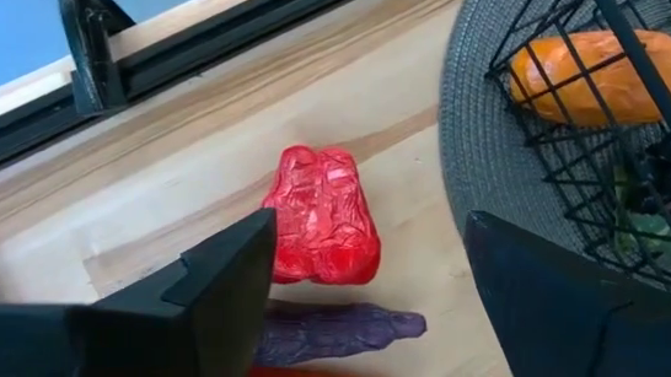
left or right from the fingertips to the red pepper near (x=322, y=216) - left
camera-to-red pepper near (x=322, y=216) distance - 7 inches
